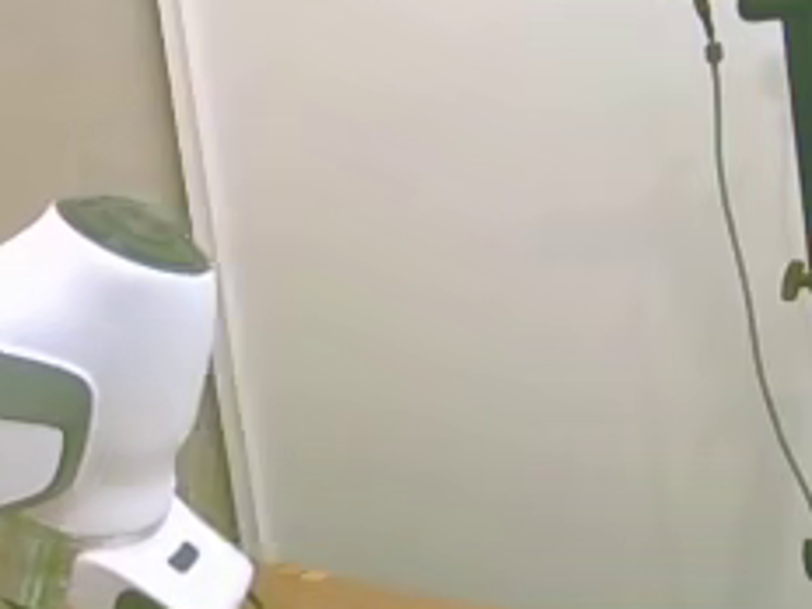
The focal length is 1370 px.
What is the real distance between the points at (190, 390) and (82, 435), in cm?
5.5
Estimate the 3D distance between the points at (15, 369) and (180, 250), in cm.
8.3
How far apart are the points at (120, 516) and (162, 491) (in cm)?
2.4
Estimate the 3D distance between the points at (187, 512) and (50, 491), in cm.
11.0
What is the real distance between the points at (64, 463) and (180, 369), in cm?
6.2
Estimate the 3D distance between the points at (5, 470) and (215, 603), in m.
0.127
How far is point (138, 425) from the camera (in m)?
0.565
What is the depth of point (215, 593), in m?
0.611
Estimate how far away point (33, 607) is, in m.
0.621
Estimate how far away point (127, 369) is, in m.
0.551
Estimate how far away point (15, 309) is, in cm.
52.4
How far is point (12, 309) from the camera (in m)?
0.523
